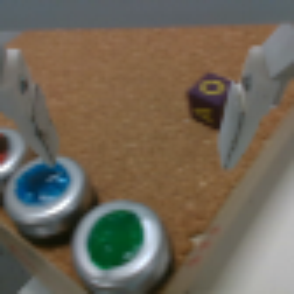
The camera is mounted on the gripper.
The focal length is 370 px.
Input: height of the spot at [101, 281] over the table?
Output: 3.2 centimeters
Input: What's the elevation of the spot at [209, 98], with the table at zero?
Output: 3.5 centimeters
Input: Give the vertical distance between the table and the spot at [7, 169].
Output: 3.5 centimeters
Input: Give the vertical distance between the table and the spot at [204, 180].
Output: 0.0 centimeters
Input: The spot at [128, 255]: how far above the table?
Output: 3.7 centimeters
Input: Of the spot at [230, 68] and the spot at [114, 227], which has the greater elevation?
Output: the spot at [114, 227]
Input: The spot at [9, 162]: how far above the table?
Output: 3.7 centimeters
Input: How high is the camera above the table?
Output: 26.2 centimeters
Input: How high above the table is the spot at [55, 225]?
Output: 3.0 centimeters
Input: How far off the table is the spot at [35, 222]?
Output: 3.7 centimeters
